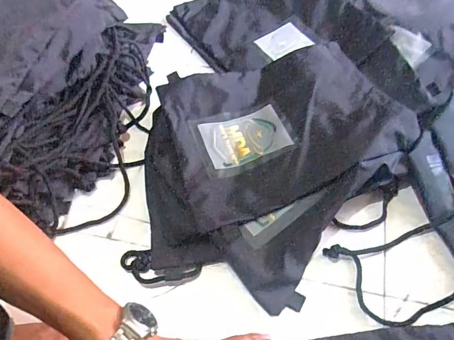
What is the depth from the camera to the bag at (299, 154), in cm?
60.8
